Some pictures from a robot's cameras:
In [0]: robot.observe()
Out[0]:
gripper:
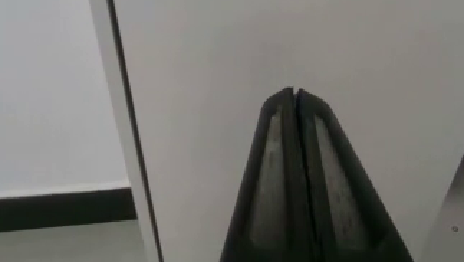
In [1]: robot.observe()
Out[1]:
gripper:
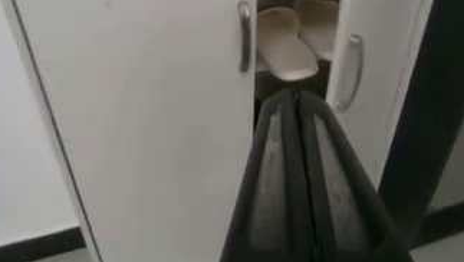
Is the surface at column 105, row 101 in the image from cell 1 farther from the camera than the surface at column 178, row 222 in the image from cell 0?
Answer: yes
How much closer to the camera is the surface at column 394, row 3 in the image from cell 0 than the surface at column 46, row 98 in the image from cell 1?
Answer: 26.0 centimetres
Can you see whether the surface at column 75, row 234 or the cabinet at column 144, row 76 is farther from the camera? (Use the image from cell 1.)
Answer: the surface at column 75, row 234
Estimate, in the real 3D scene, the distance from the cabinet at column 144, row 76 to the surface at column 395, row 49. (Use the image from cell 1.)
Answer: 32.7 centimetres
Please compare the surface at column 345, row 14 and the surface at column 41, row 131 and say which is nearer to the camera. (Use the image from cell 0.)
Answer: the surface at column 345, row 14
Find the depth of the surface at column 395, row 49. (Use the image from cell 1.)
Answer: 60.5 centimetres
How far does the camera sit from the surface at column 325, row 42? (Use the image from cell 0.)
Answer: 23.8 centimetres
